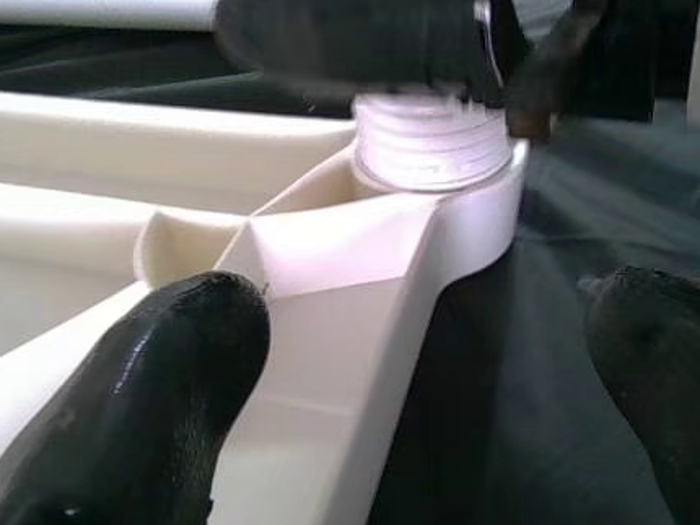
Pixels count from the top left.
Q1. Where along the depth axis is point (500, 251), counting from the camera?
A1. approximately 21.3 centimeters

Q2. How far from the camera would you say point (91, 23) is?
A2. approximately 34.8 centimeters

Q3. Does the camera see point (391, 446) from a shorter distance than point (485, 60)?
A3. no

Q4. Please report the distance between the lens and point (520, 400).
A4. approximately 17.7 centimeters

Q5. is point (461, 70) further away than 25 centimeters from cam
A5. no

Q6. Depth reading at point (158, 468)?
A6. approximately 6.6 centimeters

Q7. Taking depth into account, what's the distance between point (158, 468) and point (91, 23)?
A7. approximately 33.7 centimeters

